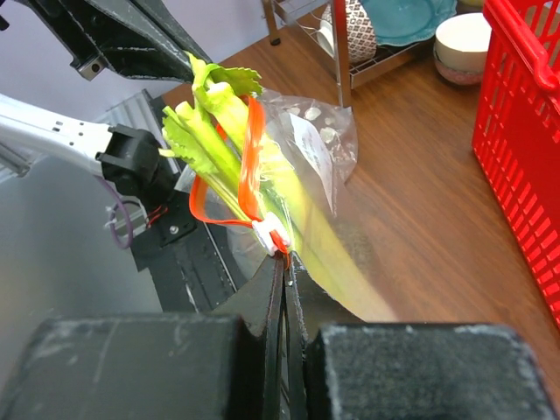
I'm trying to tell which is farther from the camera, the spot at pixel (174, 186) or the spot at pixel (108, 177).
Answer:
The spot at pixel (174, 186)
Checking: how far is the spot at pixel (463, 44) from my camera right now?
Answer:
51.3 centimetres
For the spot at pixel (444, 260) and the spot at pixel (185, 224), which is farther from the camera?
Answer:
The spot at pixel (185, 224)
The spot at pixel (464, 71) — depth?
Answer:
53.2 centimetres
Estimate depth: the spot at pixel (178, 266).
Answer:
54.3 centimetres
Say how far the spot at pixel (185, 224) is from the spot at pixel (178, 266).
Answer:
7.2 centimetres
